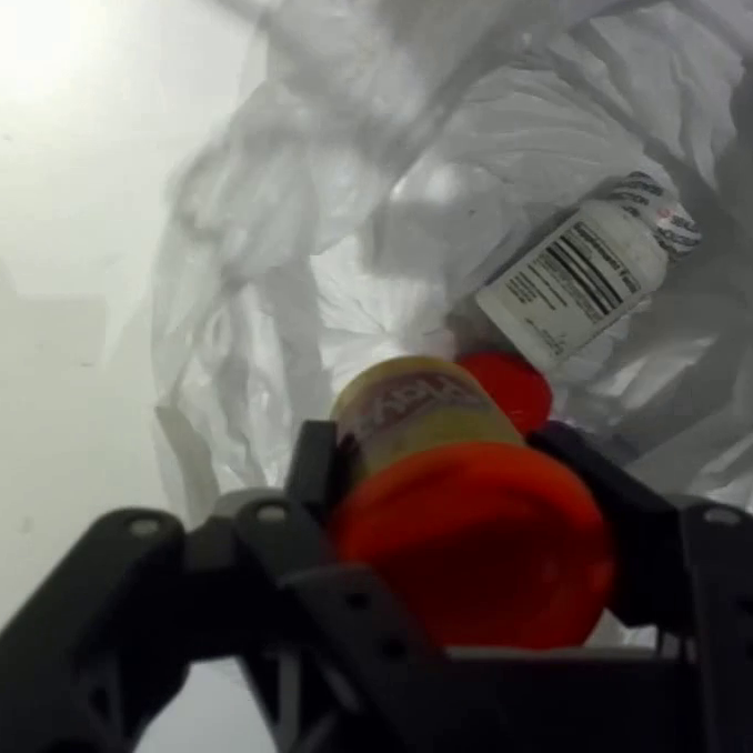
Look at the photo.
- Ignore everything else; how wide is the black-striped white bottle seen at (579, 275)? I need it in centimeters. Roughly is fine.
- 5 centimetres
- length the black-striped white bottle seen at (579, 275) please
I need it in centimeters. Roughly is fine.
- 8 centimetres
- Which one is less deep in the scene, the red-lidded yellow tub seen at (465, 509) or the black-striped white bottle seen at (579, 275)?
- The red-lidded yellow tub
